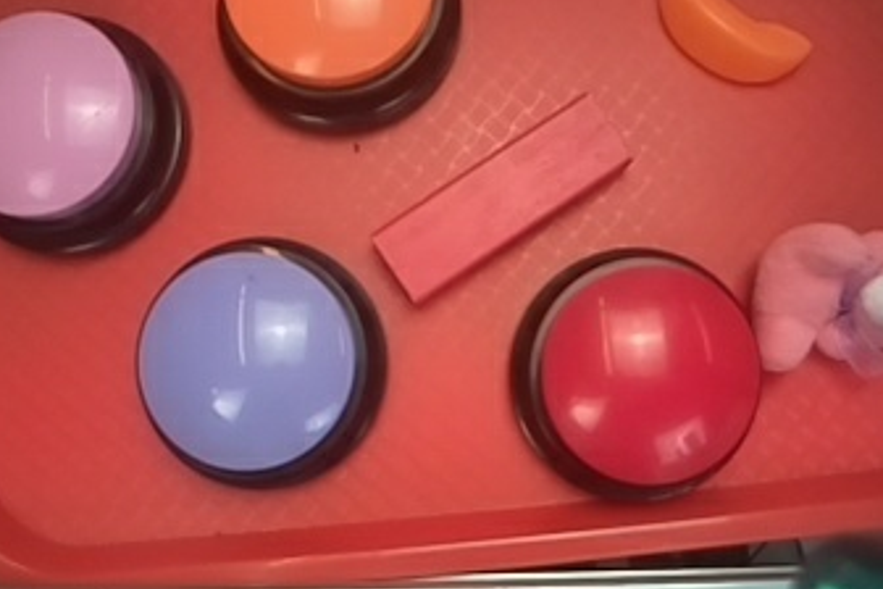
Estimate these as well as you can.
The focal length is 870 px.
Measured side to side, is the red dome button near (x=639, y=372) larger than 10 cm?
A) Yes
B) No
B
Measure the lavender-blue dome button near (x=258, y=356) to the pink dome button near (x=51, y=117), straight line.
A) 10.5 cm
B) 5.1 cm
A
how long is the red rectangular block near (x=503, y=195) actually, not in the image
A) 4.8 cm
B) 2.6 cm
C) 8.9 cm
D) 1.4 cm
C
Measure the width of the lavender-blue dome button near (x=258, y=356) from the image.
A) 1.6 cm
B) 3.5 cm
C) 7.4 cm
C
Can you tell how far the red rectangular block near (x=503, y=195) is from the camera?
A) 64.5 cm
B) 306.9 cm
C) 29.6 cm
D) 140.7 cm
C
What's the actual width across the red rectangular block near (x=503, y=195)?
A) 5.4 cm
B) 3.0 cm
B
